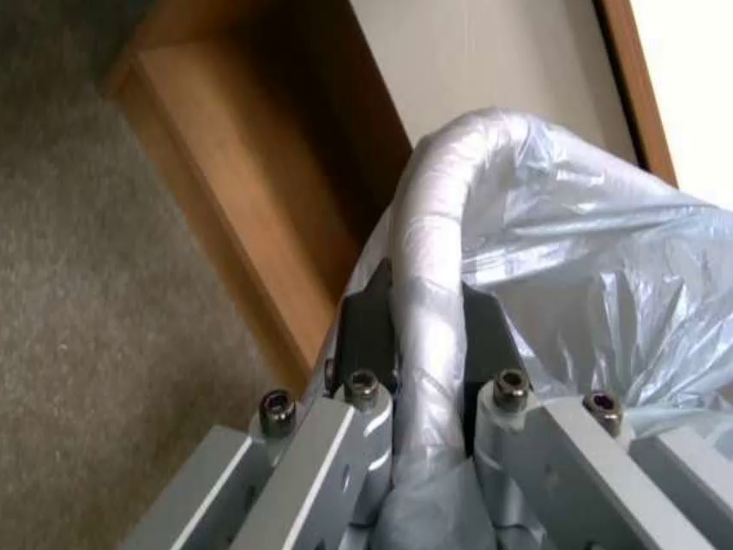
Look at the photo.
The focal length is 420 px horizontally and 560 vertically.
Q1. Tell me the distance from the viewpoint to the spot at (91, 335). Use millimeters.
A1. 368 mm

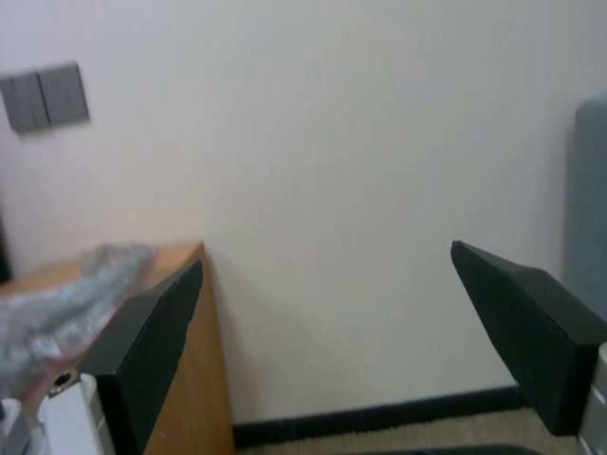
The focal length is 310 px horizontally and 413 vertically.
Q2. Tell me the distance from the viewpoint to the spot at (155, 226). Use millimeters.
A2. 729 mm

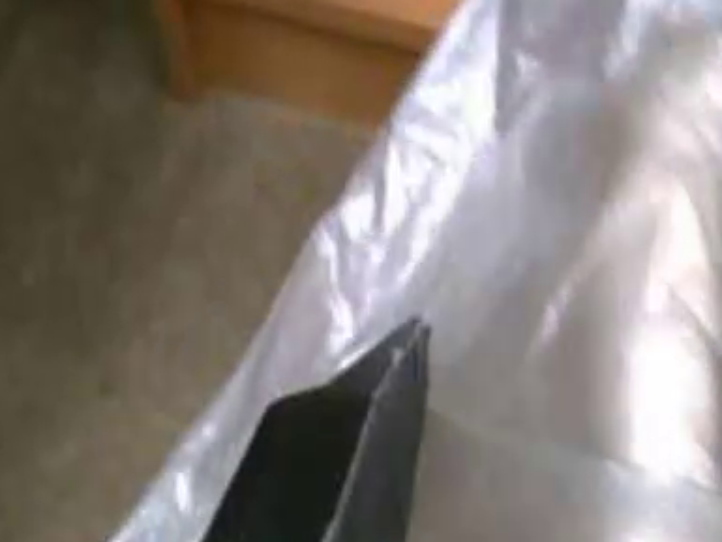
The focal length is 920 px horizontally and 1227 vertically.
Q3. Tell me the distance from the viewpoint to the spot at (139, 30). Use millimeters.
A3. 546 mm

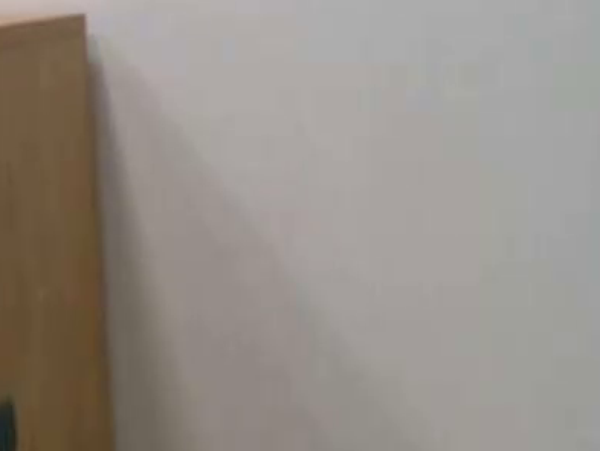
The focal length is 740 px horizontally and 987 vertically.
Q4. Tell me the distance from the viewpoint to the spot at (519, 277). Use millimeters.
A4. 759 mm

